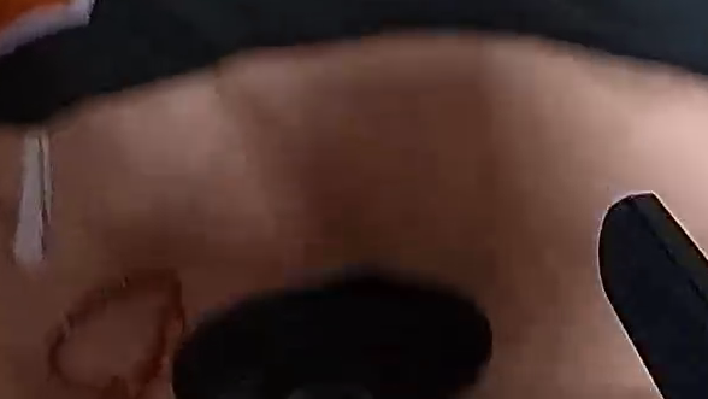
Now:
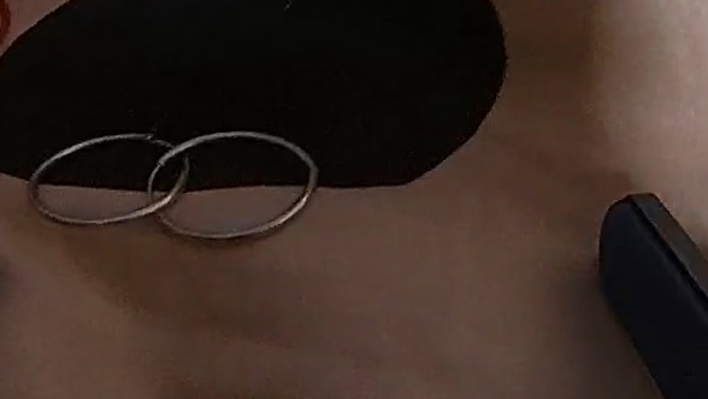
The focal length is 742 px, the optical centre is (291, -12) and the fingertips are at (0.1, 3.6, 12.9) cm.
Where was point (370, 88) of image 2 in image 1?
[407, 359]
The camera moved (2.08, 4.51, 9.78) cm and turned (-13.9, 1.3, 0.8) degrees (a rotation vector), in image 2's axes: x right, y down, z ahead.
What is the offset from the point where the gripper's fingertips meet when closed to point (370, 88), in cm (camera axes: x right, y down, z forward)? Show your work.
Same point in image 1: (407, 359)
Lens distortion: too large to triangulate
Depth by eye ≈ 13.0 cm
Right of the camera = (x - centre x) × depth / focal length = (370 - 291) × 13.0 / 742 = 1.4 cm
Down from the camera = (y - centre y) × depth / focal length = (88 - (-12)) × 13.0 / 742 = 1.8 cm
From the fingertips = (right, down, depth) - fingertips = (1.4, 1.8, 13.0) - (0.1, 3.6, 12.9) = (1.3, -1.8, 0.1) cm
Between the fingers? maybe
